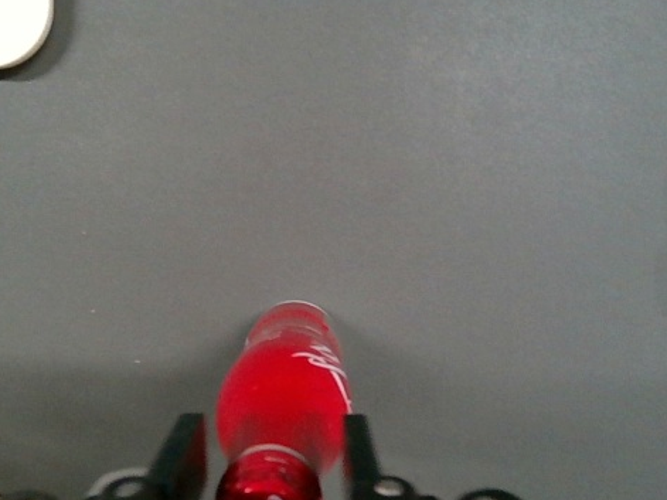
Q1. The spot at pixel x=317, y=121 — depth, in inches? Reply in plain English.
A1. I'd say 12.0 inches.

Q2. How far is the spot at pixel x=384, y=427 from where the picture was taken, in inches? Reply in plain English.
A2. About 12.6 inches.

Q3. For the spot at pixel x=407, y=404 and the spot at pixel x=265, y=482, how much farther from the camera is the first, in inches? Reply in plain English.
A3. Estimated 7.4 inches.

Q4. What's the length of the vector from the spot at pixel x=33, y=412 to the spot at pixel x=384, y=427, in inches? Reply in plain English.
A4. Roughly 8.1 inches.

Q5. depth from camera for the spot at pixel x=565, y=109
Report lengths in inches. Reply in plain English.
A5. The camera is 12.3 inches from the spot at pixel x=565, y=109.

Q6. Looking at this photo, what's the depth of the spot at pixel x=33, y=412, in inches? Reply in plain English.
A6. Around 12.1 inches.

